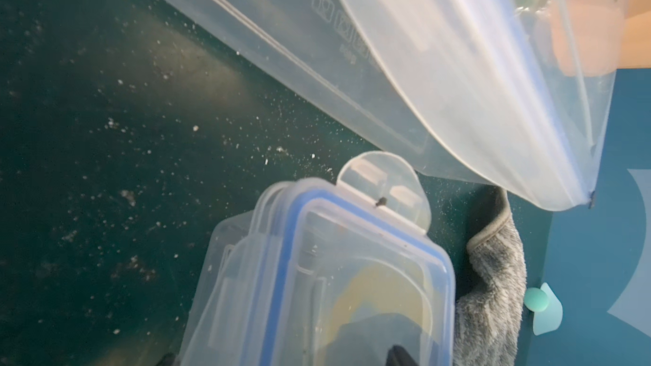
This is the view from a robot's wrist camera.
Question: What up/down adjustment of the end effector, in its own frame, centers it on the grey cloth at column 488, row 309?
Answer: 115 mm down.

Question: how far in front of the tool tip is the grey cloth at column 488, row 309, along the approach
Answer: 120 mm.

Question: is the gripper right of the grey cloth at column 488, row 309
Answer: Nope.

